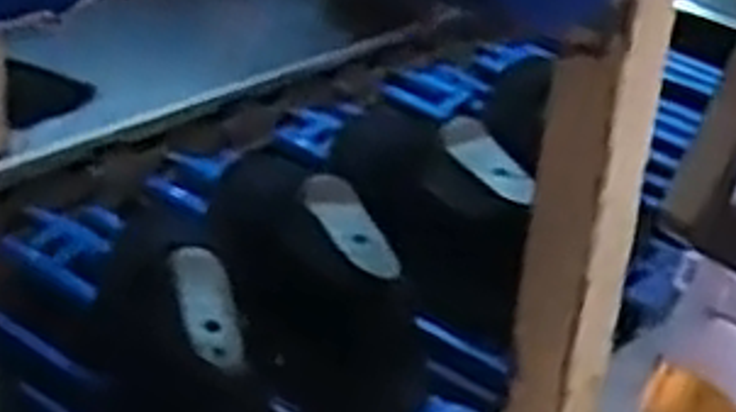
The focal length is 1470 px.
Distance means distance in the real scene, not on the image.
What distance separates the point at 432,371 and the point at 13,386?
243 mm

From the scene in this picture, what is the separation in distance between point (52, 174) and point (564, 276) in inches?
19.84

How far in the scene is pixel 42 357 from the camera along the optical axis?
86.3cm

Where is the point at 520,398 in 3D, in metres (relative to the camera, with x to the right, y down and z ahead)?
(0.078, 0.099, 0.752)

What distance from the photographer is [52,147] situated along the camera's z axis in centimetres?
109.1

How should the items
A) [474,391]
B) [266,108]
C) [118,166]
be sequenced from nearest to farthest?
[474,391] < [118,166] < [266,108]

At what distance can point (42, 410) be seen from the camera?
2.706 ft

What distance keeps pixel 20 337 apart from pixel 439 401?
249 mm

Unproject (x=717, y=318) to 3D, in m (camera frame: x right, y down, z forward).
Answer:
(0.173, 0.055, 0.721)

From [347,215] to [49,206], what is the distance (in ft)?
1.006

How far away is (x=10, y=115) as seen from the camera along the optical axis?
1085 millimetres

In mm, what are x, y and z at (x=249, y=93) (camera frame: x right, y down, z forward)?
(-97, -92, 1207)

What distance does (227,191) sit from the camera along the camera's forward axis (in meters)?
1.028

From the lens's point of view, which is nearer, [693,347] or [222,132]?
[693,347]

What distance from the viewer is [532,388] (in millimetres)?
747

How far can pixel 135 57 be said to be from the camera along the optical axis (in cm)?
122.3

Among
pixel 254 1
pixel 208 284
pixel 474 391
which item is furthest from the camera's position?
pixel 254 1

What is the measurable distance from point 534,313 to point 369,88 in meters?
0.652

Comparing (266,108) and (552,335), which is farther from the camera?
(266,108)

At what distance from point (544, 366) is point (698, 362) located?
0.250 ft

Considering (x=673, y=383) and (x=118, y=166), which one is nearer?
(x=673, y=383)

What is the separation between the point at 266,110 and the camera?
125.5cm

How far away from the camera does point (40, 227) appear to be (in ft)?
3.554
